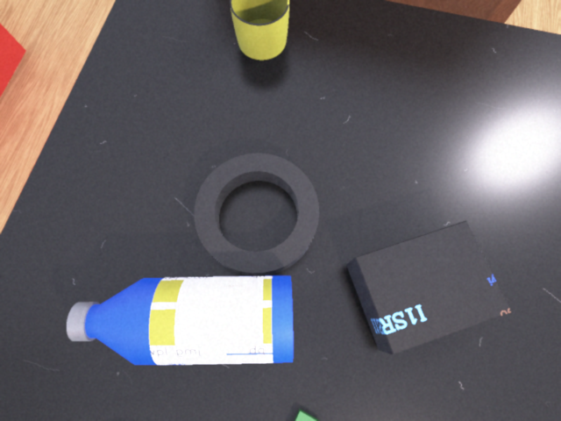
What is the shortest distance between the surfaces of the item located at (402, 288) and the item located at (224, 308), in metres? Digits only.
0.055
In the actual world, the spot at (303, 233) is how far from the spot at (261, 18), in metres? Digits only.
0.262
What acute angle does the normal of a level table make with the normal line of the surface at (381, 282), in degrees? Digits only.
0
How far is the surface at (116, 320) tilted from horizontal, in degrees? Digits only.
31
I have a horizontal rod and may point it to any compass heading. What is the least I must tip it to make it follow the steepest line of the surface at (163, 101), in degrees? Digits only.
0
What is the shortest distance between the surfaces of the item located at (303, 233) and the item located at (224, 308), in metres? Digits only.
0.005
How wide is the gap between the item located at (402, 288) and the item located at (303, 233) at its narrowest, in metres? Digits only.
0.038
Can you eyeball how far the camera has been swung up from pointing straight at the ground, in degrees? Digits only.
17
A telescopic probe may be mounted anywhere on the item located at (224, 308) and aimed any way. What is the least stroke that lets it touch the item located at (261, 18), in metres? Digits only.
0.240
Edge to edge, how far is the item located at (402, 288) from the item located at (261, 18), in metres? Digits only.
0.238
